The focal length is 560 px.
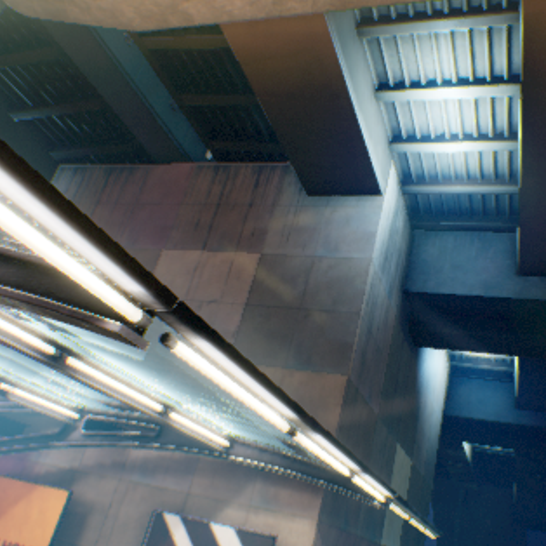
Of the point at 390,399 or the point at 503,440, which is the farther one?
the point at 503,440

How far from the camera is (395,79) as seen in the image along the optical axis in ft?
42.0

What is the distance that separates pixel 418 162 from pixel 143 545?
11330 millimetres

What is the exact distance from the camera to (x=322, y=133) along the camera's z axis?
12.7 meters

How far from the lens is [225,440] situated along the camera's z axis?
33.7 feet

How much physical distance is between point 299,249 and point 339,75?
182 inches

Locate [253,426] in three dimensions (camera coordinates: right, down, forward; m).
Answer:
(-0.37, 3.43, 12.31)

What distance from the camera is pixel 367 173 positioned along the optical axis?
44.2 feet

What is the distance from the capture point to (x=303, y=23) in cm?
1029

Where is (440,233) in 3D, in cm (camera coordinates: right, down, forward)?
(539, -122, 1715)

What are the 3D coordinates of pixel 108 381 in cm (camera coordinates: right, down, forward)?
(-209, 145, 756)

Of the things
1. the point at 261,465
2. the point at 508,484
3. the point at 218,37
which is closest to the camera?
the point at 261,465

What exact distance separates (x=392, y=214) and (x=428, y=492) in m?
14.4

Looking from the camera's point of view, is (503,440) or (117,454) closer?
(117,454)

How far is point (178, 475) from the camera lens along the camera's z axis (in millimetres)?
12405

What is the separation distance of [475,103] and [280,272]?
615 cm

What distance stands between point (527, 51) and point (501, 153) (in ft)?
15.8

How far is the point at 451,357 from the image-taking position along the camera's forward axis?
26.8 m

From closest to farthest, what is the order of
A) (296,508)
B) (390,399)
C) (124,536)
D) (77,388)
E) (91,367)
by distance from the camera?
(91,367) → (296,508) → (124,536) → (77,388) → (390,399)

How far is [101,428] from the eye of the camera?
1280cm

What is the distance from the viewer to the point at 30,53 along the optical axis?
50.8 feet

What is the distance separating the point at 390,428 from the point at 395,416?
25.5 inches

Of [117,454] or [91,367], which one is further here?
[117,454]
